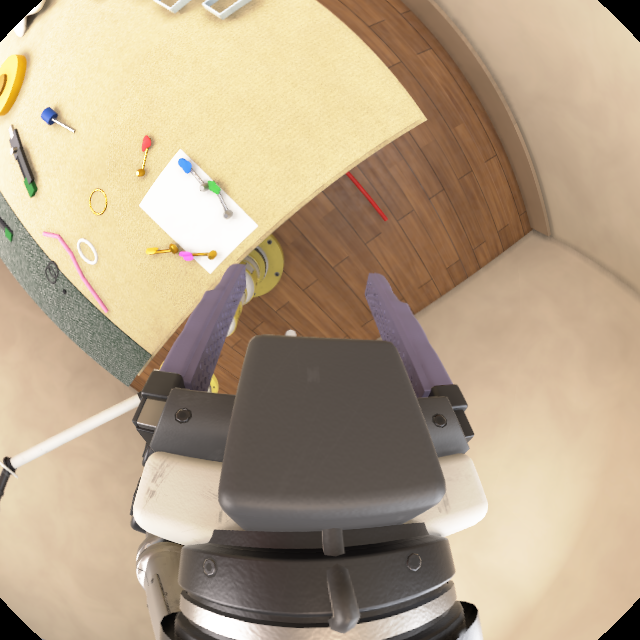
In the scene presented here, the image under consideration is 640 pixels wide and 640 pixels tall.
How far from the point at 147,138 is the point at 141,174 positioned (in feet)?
0.29

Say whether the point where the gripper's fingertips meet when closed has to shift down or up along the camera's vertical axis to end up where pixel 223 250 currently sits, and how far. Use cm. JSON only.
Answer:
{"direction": "up", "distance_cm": 14.0}

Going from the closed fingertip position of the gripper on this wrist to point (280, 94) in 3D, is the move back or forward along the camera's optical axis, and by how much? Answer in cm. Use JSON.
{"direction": "forward", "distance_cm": 21.0}

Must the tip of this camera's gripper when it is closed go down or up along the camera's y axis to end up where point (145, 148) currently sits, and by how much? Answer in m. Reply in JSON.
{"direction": "up", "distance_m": 0.366}

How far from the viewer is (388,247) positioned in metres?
1.33

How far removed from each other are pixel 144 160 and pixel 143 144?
1.62 inches

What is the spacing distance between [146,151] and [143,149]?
1.0 centimetres

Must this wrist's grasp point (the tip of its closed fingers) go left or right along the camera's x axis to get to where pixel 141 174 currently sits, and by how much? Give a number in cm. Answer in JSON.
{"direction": "left", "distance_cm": 40.8}

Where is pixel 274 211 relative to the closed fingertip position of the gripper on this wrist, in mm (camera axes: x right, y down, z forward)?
(-93, -215, 362)

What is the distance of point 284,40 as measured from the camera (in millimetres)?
295

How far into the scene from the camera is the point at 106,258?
0.54 metres

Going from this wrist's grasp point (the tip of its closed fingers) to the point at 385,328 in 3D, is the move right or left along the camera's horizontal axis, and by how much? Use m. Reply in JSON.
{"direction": "right", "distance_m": 0.042}

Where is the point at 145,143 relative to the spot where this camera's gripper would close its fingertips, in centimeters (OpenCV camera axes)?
(-38.8, -37.5, 21.9)

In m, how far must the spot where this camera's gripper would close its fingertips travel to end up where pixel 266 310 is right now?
1.40

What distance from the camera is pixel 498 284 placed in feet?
4.08

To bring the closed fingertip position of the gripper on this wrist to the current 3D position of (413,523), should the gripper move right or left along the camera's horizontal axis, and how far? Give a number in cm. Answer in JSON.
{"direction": "right", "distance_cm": 2.6}

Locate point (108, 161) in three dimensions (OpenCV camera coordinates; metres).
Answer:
(-0.532, -0.399, 0.394)

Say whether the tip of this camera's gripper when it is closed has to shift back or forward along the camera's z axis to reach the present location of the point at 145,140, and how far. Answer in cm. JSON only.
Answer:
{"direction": "forward", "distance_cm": 21.4}

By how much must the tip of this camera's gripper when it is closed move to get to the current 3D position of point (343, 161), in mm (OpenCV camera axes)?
(59, -311, 305)

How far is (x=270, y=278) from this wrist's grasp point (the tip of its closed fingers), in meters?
1.24
